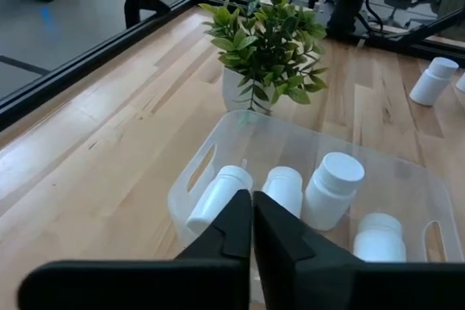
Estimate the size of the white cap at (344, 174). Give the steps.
Actual size ~ 3.5 cm
Endpoints: (321, 162), (358, 182)
Apparent size = sqrt((358 - 321)**2 + (182 - 162)**2) = 42 px
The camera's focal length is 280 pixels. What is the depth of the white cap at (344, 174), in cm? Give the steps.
Depth = focal length * actual size / apparent size = 280 * 3.5 / 42 = 23.3 cm
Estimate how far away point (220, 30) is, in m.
0.32
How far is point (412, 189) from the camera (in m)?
0.33
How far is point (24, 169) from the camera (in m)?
0.30
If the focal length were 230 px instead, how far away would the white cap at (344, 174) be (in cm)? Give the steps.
Depth = focal length * actual size / apparent size = 230 * 3.5 / 42 = 19.2 cm
